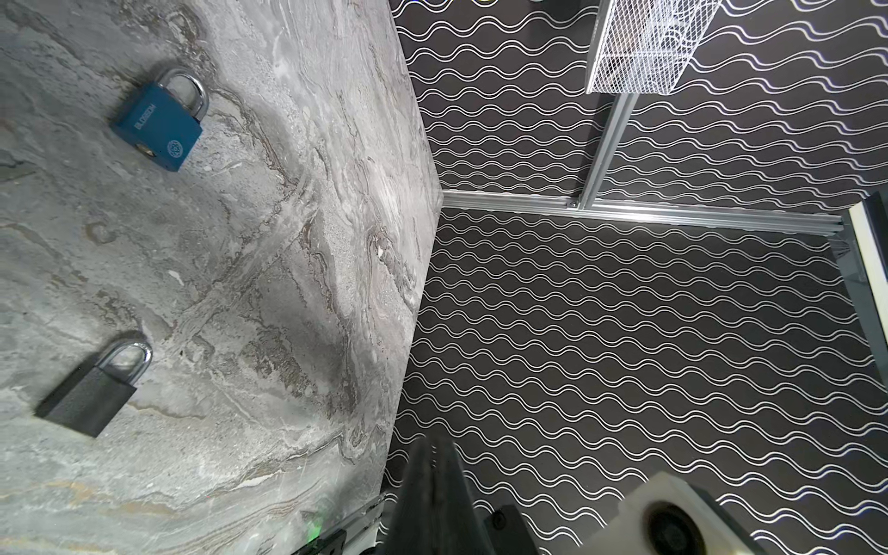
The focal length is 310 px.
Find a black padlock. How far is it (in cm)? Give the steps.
Position in the image: (94, 394)
Opposite edges: (81, 370), (122, 406)
Span in pixels = sqrt((122 - 81)^2 + (406 - 370)^2) = 55 px
Real span ≈ 3.1 cm
Distance from the camera = focal length * real span / span in pixels = 310 * 3.1 / 55 = 17.5 cm
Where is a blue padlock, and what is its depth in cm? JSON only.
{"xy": [158, 126], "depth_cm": 18.9}
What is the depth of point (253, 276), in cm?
28.7
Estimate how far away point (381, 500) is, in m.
0.673
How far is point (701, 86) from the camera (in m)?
0.533
